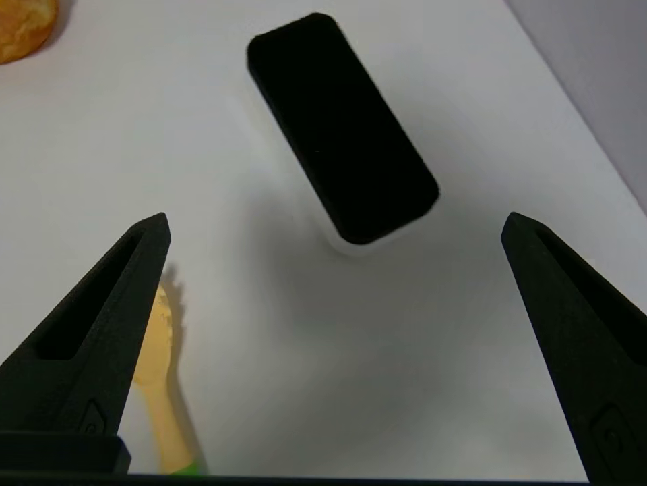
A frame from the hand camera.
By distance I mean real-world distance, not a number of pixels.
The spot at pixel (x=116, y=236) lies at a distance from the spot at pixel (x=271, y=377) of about 11.4 cm.
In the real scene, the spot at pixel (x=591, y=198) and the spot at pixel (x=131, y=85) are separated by 29.1 cm, point to point.
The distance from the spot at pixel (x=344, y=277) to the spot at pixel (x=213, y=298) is 7.3 cm.
